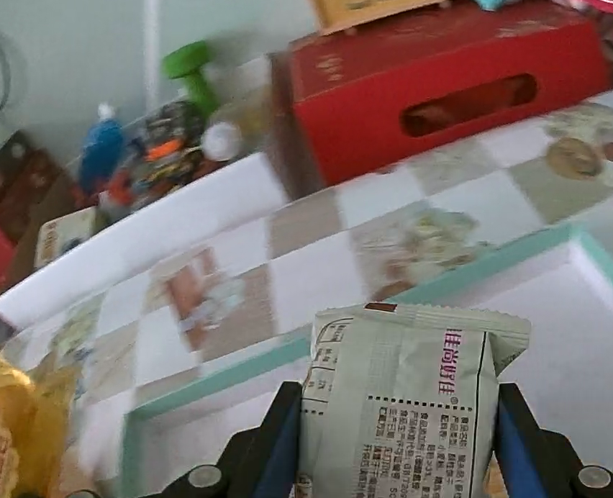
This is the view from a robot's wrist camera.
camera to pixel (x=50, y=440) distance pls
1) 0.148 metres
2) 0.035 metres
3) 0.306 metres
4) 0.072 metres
1)

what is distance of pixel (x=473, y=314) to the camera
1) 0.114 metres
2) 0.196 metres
1)

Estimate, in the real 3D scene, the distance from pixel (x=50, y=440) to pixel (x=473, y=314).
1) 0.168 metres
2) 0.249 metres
1)

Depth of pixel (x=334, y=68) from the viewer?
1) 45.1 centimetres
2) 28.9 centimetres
1)

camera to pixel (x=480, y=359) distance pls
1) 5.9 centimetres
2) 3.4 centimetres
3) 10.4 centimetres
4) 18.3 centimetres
3)

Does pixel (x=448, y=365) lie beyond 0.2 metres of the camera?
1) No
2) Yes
1)

